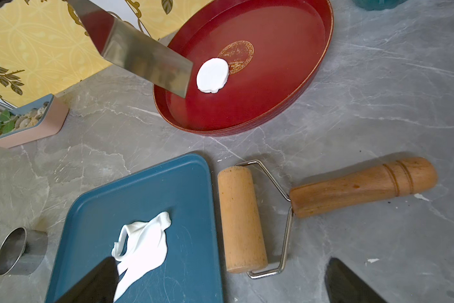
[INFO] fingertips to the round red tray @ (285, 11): 39.1cm
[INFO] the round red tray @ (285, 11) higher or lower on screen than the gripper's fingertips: higher
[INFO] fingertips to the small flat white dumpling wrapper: 31.3cm
